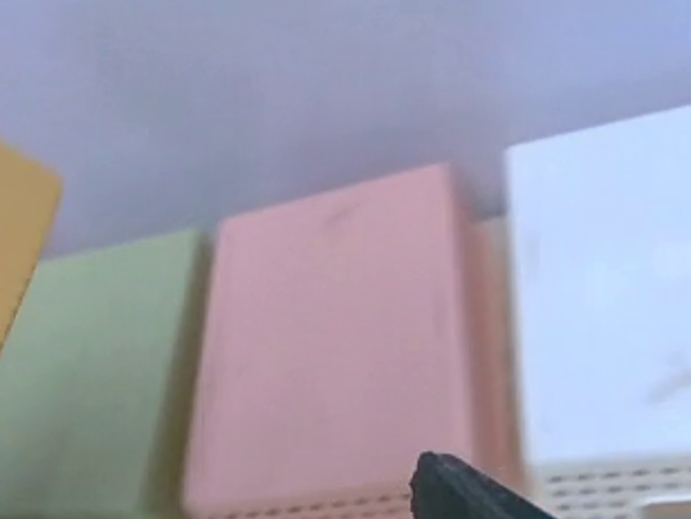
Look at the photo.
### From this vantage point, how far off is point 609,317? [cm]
Point 609,317 is at a depth of 55.1cm.

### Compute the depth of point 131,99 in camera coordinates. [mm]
Measured from the camera, point 131,99 is 704mm away.

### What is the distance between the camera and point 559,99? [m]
Measured from the camera, point 559,99 is 0.675m away.

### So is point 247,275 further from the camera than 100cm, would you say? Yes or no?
no

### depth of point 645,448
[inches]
Along the camera's viewing axis, point 645,448 is 19.2in out.

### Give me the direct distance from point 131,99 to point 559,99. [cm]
In the real scene, point 131,99 and point 559,99 are separated by 32.5cm, point to point.

